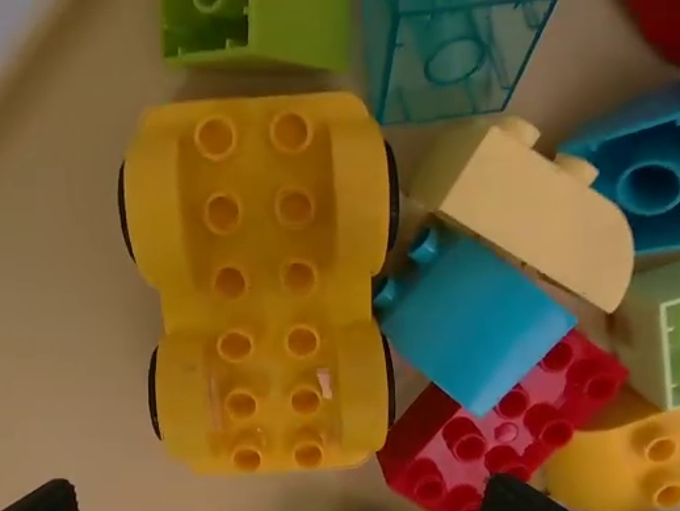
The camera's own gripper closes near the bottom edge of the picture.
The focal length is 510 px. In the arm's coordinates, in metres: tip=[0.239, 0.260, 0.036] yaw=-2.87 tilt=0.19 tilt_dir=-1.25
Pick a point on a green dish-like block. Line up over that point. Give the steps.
Green dish-like block: at (246, 33)
Spot straight below the gripper: (282, 424)
Error right in the picture ≈ -0.007 m
Error up in the picture ≈ 0.088 m
Picture right, in the arm's axes = (cos(yaw), sin(yaw)) = (cos(-2.87), sin(-2.87)) = (-0.963, -0.268)
Picture up, in the arm's axes = (-sin(yaw), cos(yaw)) = (0.268, -0.963)
Move = error right * picture right + error up * picture up = -0.007 * (-0.963, -0.268) + 0.088 * (0.268, -0.963) = (0.030, -0.083) m
New position = tip + move = (0.239, 0.260) + (0.030, -0.083) = (0.269, 0.177) m
Length of the move = sqrt(0.030^2 + (-0.083)^2) = 0.088 m
Lined up to begin with (within 0.02 m)? 0.088 >= 0.02, so no
